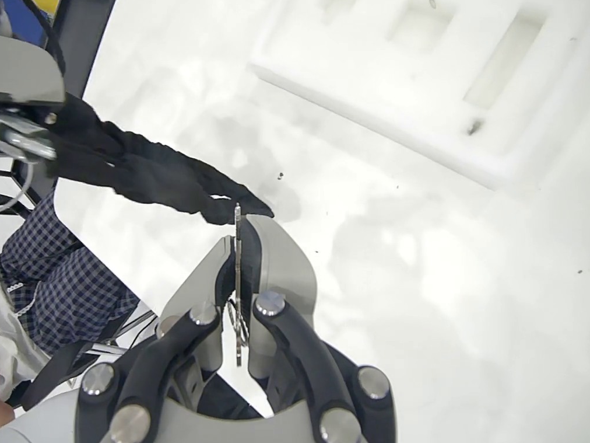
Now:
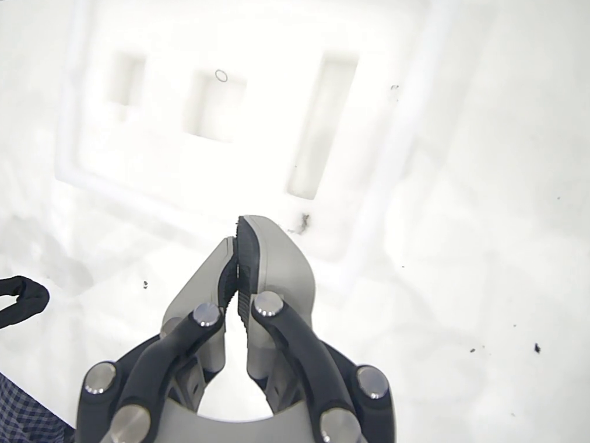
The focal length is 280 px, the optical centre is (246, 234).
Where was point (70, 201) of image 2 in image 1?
[230, 93]
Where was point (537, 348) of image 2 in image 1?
out of view
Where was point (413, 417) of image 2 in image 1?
[512, 331]
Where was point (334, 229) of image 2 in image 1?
[501, 135]
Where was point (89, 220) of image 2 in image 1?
[244, 112]
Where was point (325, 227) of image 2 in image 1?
[492, 133]
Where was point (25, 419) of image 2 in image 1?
[80, 302]
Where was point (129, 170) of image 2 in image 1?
[317, 64]
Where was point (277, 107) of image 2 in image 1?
[473, 35]
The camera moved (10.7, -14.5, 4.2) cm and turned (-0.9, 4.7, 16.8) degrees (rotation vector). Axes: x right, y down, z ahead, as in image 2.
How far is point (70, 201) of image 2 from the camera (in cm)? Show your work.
Match in image 1: (230, 93)
Lens distortion: small
With the camera's turn undone = (230, 93) rotated by (0.9, -4.7, -16.8) degrees = (165, 100)
Shift in y = 100 - 201 = -101 px
Pixels from centre = 100 - 234 = -134 px
Depth = (focal length * move down - pixels from centre * move ahead) / shift = (280 * (-14.5) - (-134) * 4.2) / (-101) = (-4060 - (-562.8)) / (-101) = -3497.2 / (-101) = 34.6 cm
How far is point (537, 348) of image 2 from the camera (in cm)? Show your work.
Match in image 1: out of view, so can't triangulate
Depth by eye ≈ 18.6 cm
